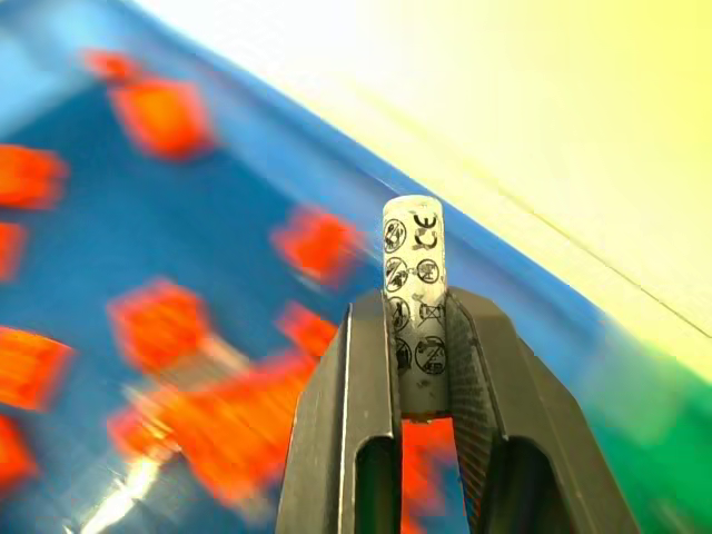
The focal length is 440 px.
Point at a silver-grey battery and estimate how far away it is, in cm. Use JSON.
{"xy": [414, 230], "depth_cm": 9.7}
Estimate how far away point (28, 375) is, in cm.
18.5
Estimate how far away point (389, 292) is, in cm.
9.3
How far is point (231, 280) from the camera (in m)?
0.205
